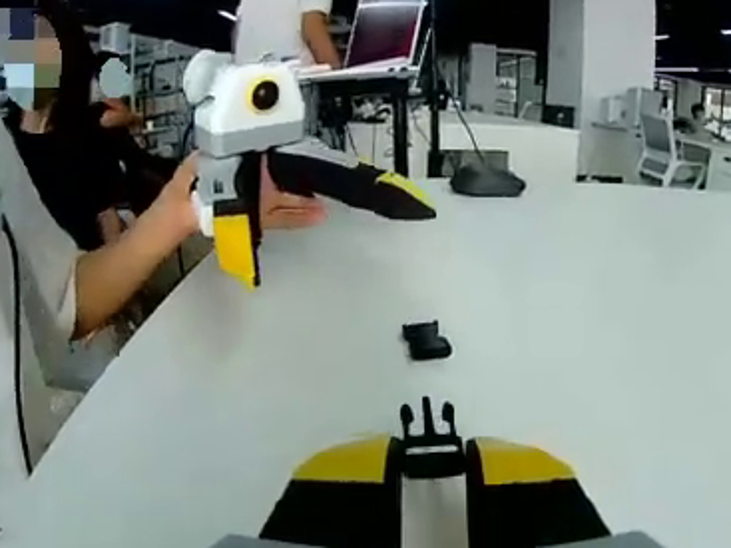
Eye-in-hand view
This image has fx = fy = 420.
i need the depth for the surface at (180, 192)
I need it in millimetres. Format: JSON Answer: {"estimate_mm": 322}
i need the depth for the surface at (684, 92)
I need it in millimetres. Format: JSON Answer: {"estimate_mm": 4055}
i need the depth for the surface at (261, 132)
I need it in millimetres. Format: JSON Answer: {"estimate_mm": 292}
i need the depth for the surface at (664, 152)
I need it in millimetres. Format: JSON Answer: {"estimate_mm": 2592}
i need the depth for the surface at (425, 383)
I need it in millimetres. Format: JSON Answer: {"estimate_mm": 186}
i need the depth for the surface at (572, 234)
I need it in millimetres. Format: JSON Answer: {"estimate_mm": 374}
